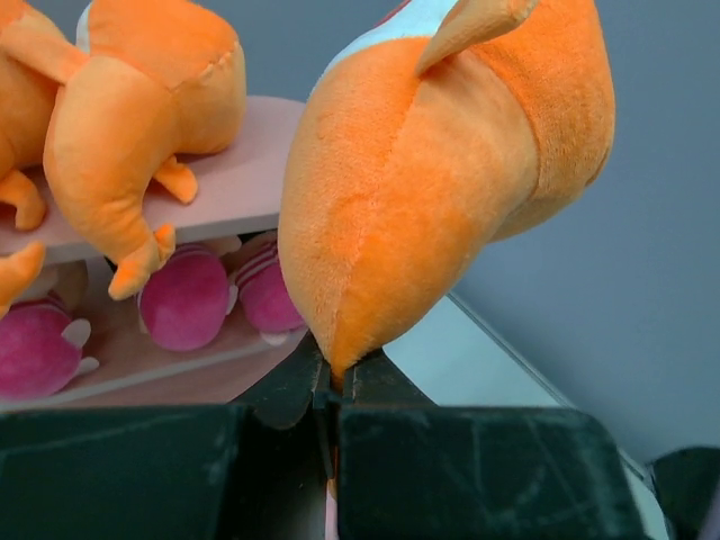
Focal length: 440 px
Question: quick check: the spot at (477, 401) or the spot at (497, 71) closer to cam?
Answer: Should be the spot at (497, 71).

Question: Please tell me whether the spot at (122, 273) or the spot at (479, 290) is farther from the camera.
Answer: That's the spot at (479, 290).

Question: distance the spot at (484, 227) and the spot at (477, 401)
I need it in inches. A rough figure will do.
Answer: Roughly 24 inches.

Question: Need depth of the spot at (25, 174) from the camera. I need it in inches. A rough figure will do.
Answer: Roughly 11 inches from the viewpoint.

